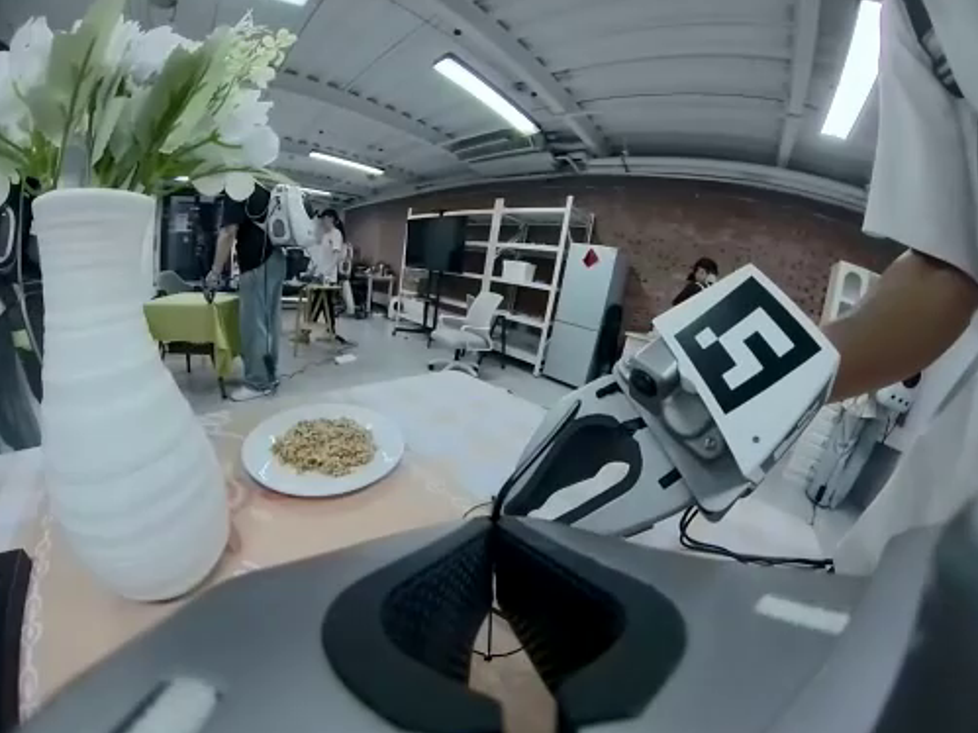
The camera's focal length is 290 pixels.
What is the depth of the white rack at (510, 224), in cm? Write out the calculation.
Actual span ~ 158.4 cm
Edges: (479, 288), (582, 210)
Span in the image = sqrt((582 - 479)**2 + (288 - 210)**2) = 129 px
Distance = focal length * actual span / span in the image = 290 * 158.4 / 129 = 356.1 cm
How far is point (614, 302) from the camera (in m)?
3.042
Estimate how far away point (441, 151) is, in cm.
357.5
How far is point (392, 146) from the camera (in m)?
3.539
